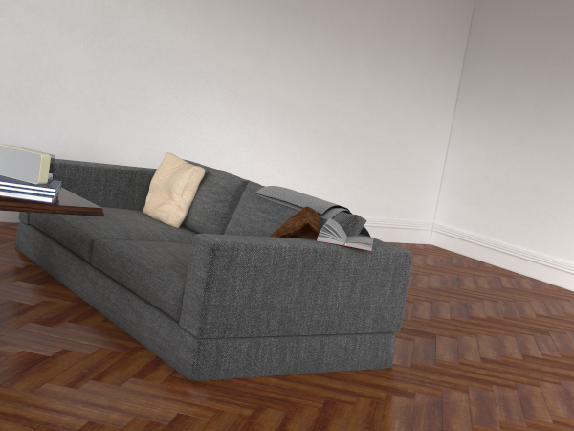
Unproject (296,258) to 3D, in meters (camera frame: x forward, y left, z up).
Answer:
(4.04, -0.04, -0.20)

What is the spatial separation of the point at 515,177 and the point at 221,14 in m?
3.41

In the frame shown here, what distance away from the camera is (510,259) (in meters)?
8.59

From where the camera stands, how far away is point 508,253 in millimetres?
8607

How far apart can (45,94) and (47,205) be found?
3.65 m

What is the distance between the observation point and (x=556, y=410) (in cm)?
429

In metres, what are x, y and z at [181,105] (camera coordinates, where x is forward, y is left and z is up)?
(7.47, 0.93, 0.96)

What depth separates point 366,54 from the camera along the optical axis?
8.51 metres

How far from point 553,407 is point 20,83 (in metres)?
4.62

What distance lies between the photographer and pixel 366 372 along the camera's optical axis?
14.5ft

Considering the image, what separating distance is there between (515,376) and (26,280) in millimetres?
2921

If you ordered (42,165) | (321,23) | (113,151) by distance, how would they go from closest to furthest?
1. (42,165)
2. (113,151)
3. (321,23)

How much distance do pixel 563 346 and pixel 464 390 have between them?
64.3 inches

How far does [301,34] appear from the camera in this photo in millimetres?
8030

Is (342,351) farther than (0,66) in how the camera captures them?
No

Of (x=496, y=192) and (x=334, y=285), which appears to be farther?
(x=496, y=192)

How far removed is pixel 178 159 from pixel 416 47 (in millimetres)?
3945

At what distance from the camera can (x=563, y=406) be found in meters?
4.37

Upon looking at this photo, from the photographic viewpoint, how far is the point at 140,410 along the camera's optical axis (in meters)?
3.42

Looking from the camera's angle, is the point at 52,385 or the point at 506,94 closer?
the point at 52,385

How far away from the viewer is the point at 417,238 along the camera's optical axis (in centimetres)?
942

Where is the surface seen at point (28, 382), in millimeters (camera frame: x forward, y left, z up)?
(3514, 1065, -687)

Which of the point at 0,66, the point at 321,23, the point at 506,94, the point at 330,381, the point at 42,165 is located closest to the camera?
the point at 42,165
